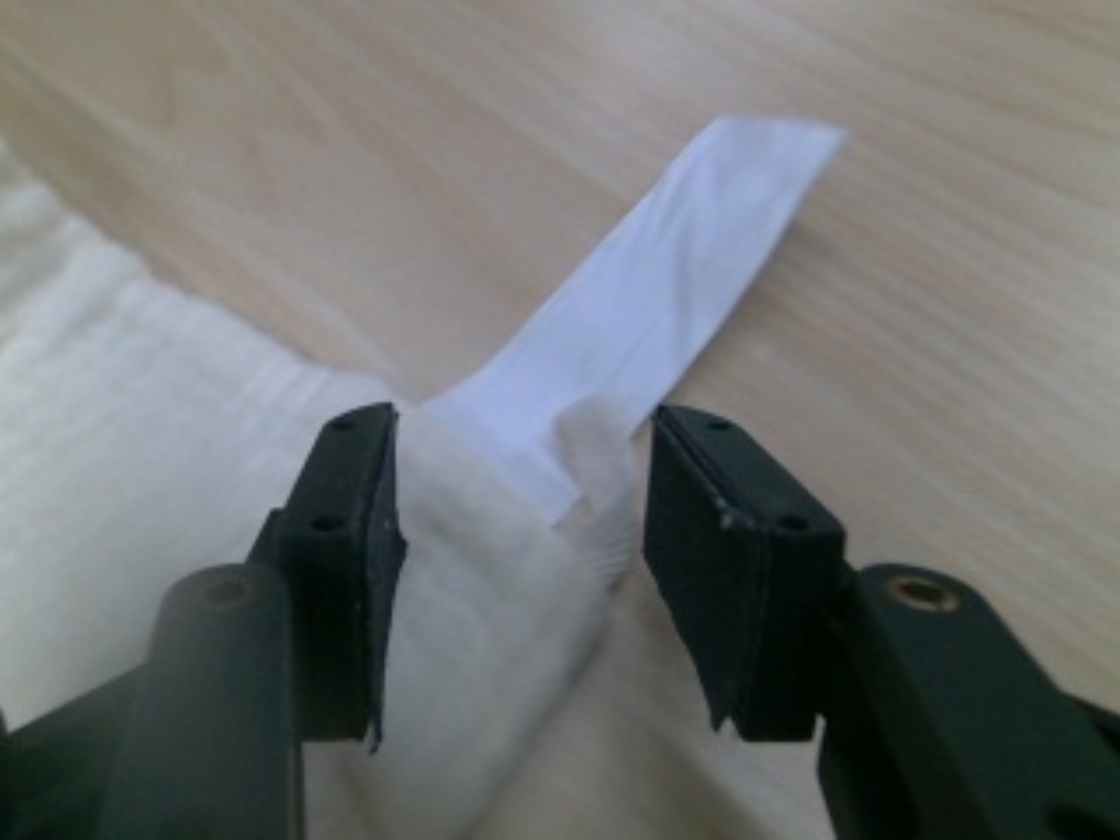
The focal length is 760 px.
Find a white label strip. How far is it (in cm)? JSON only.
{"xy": [610, 341], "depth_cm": 13.8}
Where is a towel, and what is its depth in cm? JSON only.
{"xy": [19, 428], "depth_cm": 13.4}
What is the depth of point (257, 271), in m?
0.150
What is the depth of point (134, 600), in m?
0.117
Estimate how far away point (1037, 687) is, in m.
0.057
